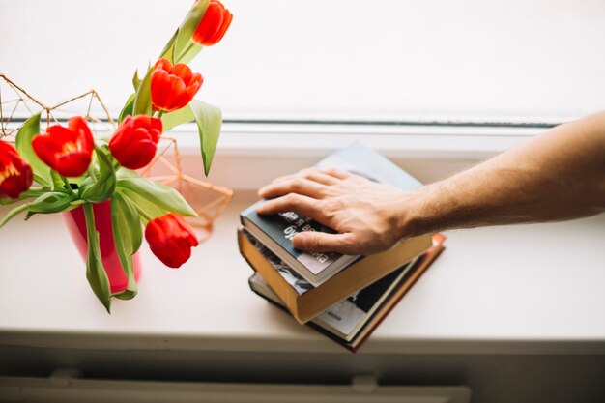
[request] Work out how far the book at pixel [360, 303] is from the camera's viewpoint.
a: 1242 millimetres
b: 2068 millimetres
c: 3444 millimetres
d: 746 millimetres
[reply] d
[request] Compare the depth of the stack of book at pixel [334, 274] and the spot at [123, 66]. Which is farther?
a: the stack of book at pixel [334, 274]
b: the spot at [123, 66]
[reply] b
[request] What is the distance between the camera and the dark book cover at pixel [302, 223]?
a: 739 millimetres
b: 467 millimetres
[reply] a
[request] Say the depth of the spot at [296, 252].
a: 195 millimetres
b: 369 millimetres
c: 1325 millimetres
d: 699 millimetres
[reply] d
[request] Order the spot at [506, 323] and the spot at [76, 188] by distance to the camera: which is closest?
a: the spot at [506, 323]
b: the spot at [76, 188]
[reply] b
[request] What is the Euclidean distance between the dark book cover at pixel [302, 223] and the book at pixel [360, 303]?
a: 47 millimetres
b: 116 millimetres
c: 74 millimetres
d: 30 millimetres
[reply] b
